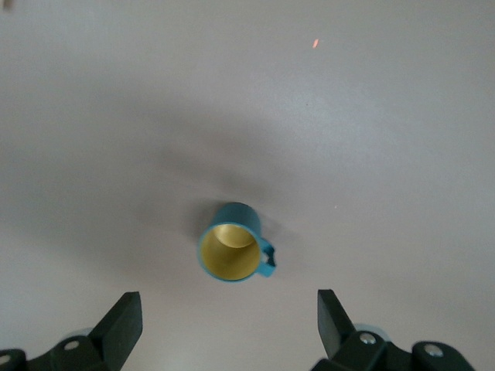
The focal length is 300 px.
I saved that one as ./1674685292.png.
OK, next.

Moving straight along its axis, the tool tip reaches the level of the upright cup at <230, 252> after 0.289 m.
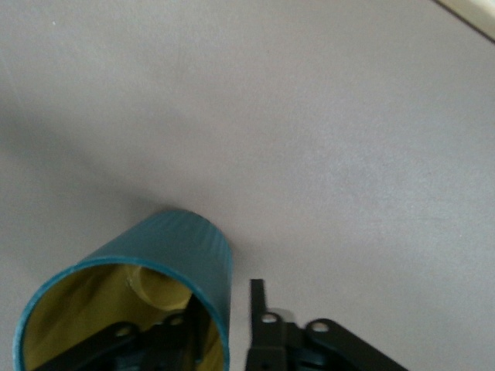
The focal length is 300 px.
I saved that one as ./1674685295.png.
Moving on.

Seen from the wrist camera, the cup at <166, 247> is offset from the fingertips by 0.027 m left.
